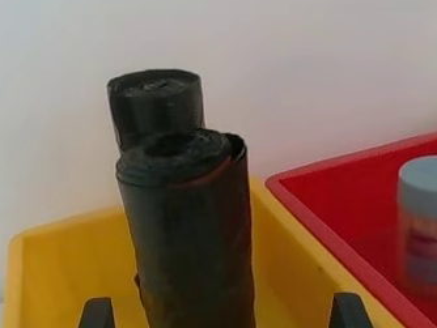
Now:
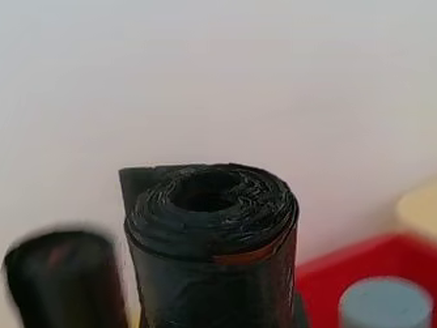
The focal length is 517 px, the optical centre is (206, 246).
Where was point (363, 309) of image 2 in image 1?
[420, 176]
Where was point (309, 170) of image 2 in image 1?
[388, 59]
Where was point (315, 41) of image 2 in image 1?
out of view
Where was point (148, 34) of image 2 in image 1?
out of view
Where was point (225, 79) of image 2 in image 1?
out of view
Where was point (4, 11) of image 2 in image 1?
out of view
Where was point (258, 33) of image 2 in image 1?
out of view
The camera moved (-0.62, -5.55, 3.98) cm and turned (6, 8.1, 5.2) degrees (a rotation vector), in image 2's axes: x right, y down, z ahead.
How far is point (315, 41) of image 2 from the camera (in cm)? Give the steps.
In image 1: out of view, so can't triangulate
Depth: about 35.4 cm
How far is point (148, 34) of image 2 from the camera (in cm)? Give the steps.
In image 1: out of view, so can't triangulate
Depth: about 29.9 cm
